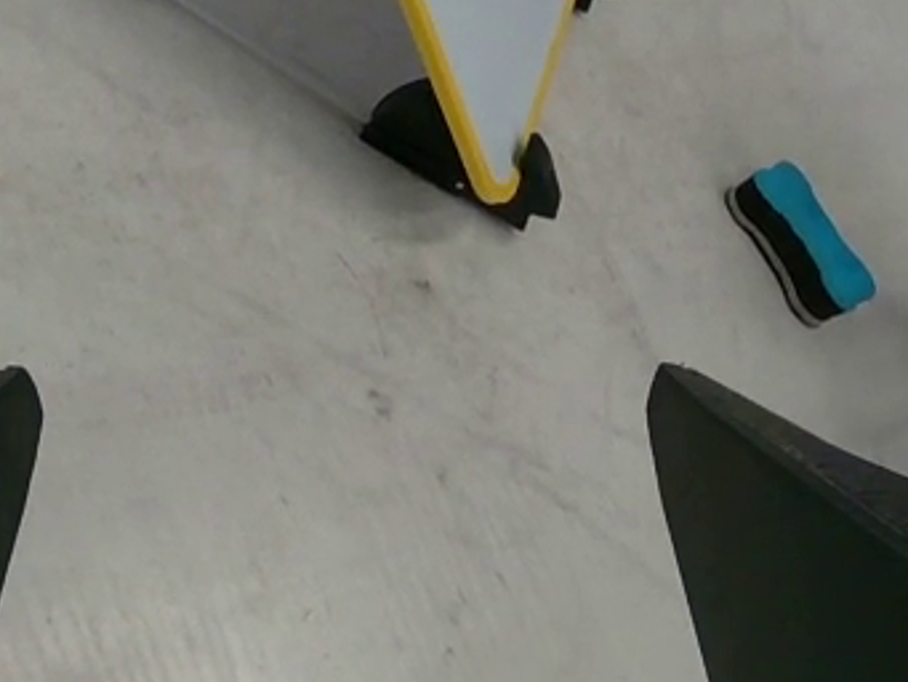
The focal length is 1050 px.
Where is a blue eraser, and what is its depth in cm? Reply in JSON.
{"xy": [776, 206], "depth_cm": 45.9}
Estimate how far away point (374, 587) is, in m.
0.295
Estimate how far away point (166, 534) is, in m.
0.273
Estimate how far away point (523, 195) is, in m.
0.369
